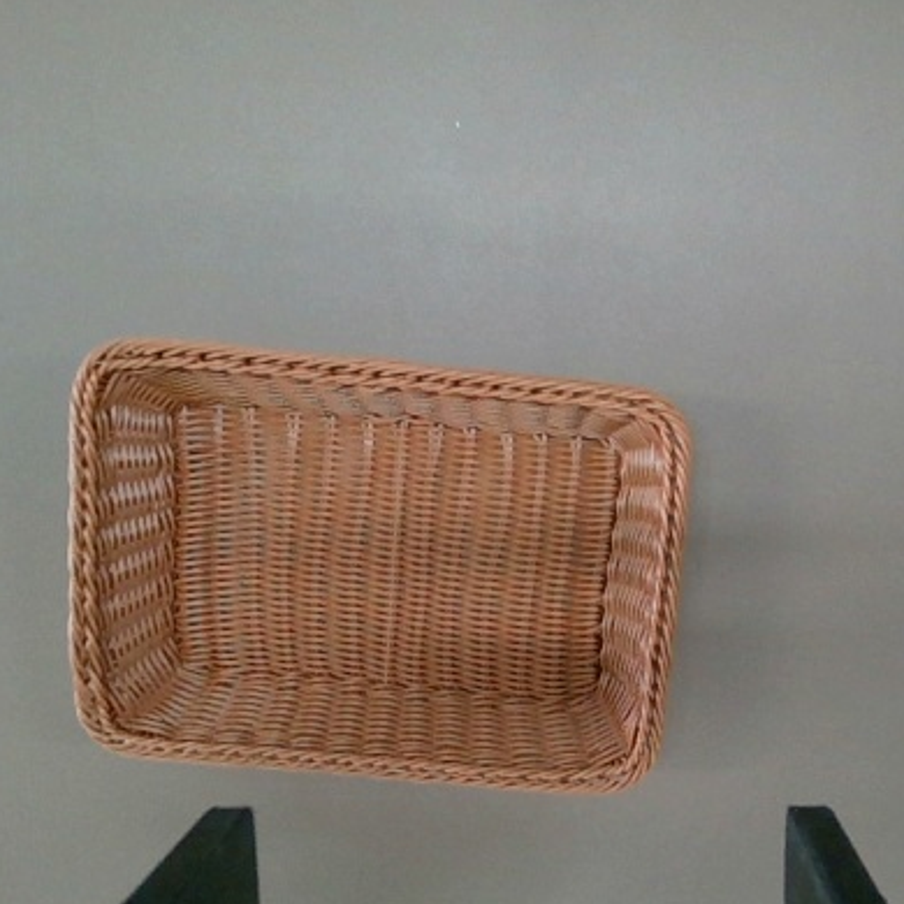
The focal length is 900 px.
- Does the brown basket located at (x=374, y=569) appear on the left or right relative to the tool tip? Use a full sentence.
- From the hand's current position, the brown basket located at (x=374, y=569) is to the left.
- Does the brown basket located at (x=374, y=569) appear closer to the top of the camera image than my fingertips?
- Yes.
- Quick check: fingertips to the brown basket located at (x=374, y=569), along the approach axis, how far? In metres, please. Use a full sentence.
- Along the tool axis, the brown basket located at (x=374, y=569) sits beyond the tool tip by 0.401 metres.
